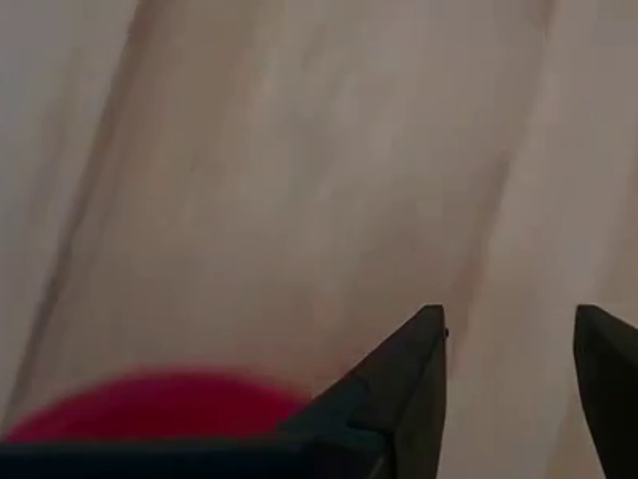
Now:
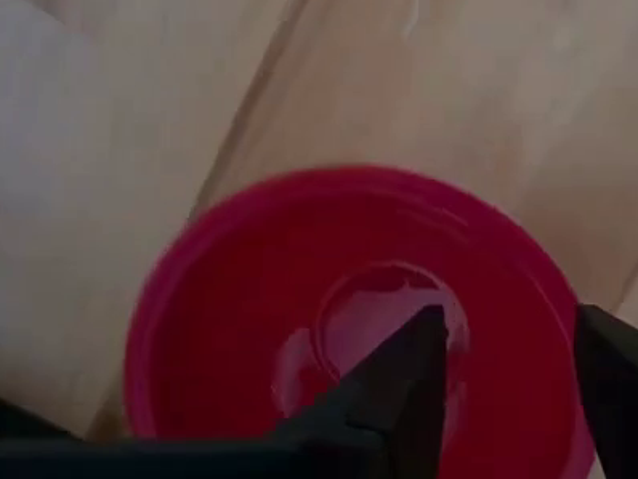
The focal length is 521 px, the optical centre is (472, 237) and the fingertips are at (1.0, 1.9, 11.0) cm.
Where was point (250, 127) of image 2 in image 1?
[49, 332]
